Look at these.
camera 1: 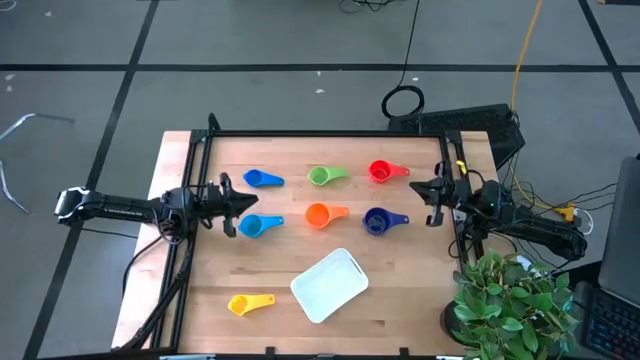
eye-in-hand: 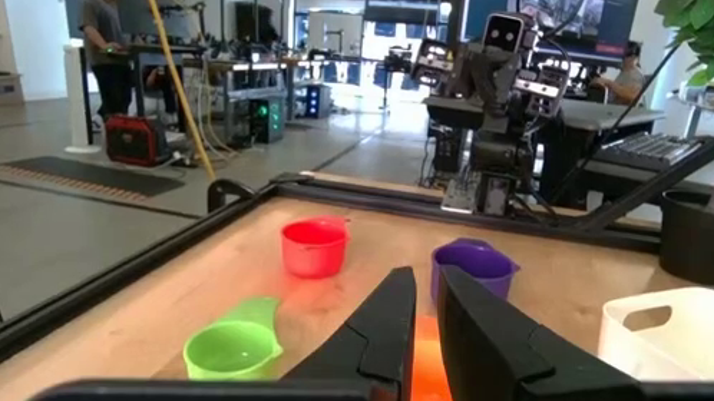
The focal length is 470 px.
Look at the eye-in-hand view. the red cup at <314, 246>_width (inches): 2.8
